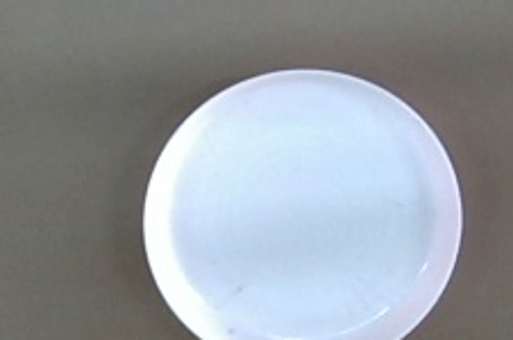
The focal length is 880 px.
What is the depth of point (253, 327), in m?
0.54
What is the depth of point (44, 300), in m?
0.54
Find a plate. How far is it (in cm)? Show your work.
Pixel: (300, 209)
Opposite edges: (144, 222), (461, 222)
Span in the image = 461 - 144 = 317 px
True span: about 18.6 cm
Depth = focal length * true span / span in the image = 880 * 18.6 / 317 = 51.6 cm
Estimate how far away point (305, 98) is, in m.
0.51
